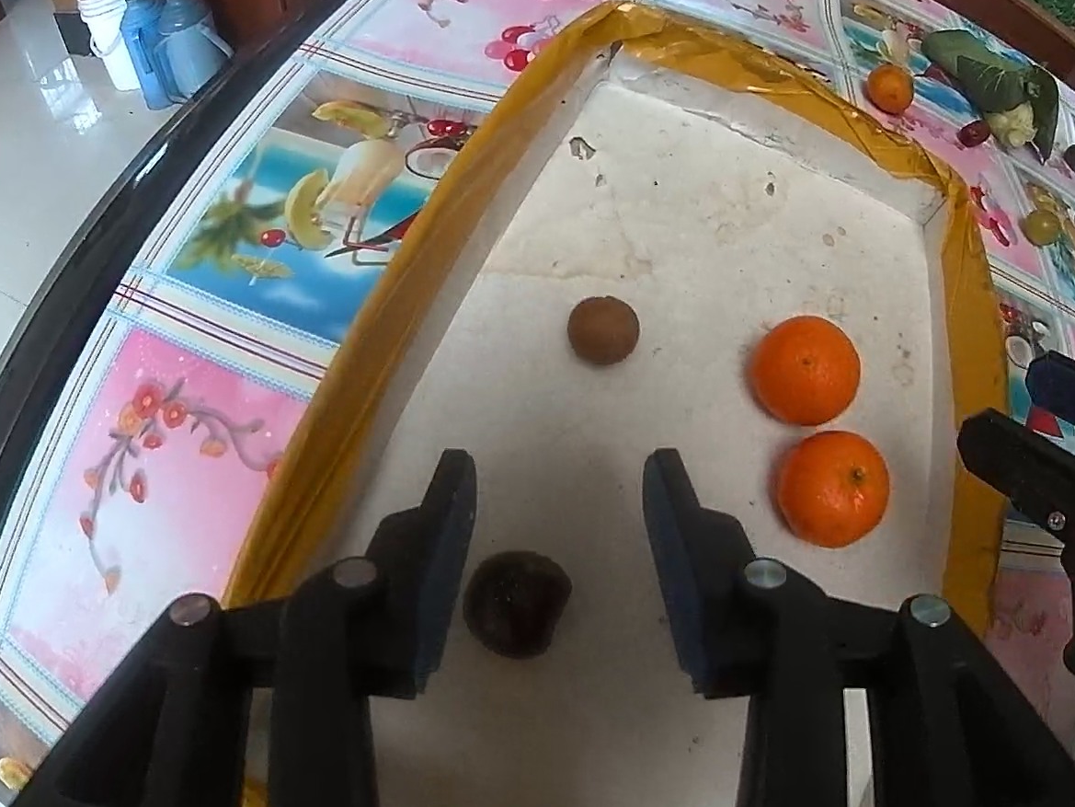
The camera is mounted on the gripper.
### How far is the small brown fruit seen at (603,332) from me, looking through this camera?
Approximately 16.7 centimetres.

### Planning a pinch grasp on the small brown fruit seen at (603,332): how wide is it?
Approximately 2.2 centimetres.

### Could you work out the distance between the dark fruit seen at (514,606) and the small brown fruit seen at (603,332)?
Approximately 8.2 centimetres.

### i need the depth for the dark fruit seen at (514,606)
Approximately 12.0 centimetres.

